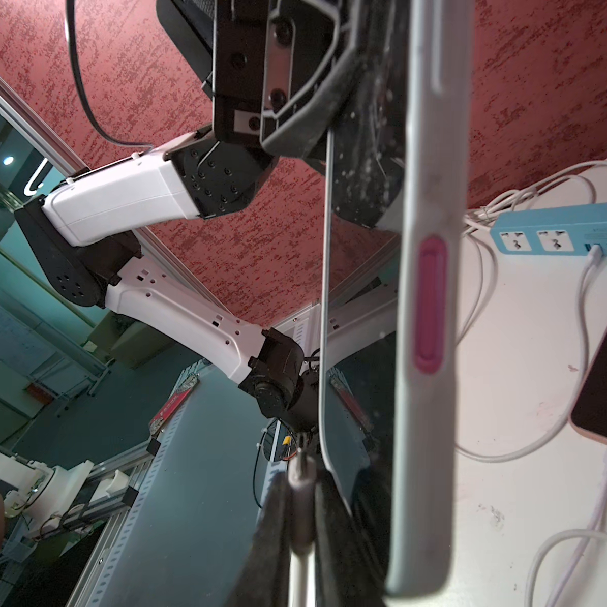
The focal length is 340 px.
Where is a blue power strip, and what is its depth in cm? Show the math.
Location: (564, 231)
Edges: (571, 206), (571, 254)
Size in pixels = 254 - 206 = 48 px
True size ≈ 5.6 cm
Depth = focal length · true size / size in pixels = 340 · 5.6 / 48 = 39.7 cm
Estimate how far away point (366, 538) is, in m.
0.07
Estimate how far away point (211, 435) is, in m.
0.70
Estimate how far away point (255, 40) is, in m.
0.15
